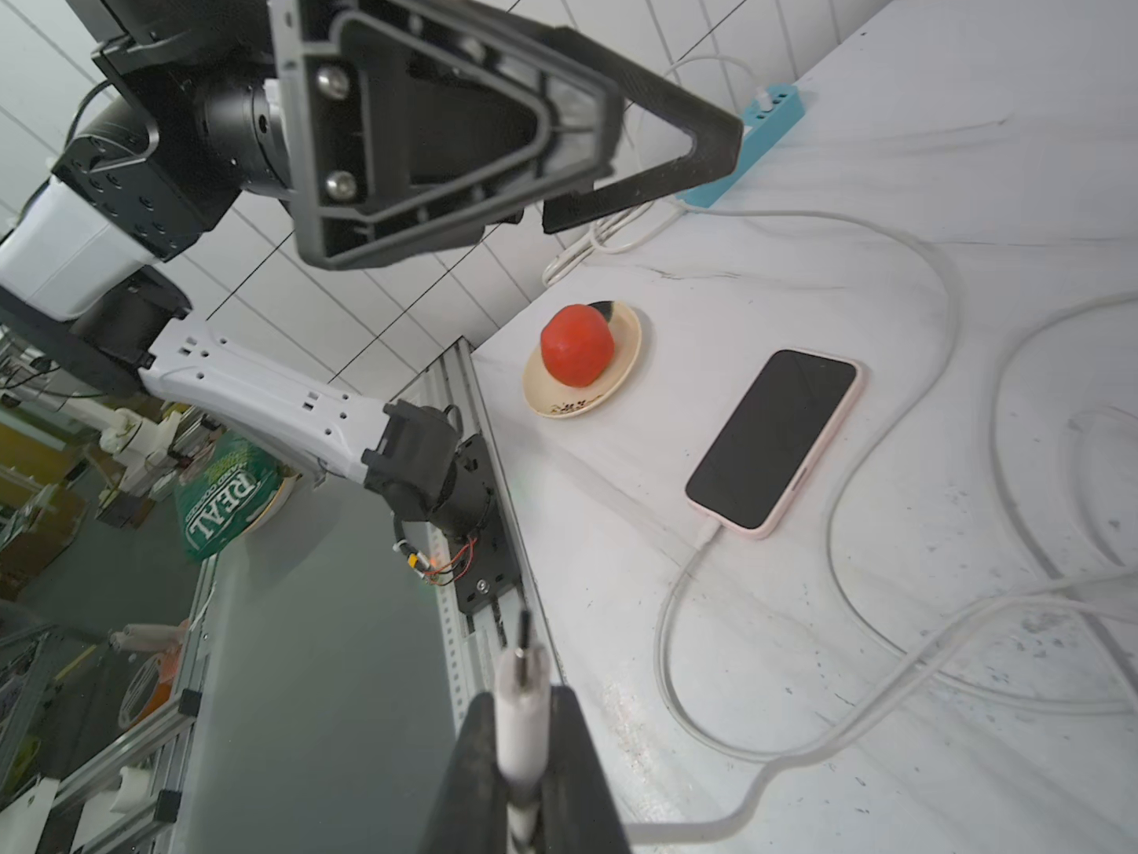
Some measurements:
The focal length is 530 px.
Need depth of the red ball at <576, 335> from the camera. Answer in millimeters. 548 millimeters
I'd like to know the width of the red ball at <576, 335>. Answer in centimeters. 7.3 centimeters
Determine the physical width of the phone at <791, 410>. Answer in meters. 0.072 meters
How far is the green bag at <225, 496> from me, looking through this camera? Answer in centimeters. 79.2 centimeters
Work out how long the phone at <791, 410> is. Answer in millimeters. 154 millimeters
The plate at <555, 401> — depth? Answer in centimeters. 58.8 centimeters
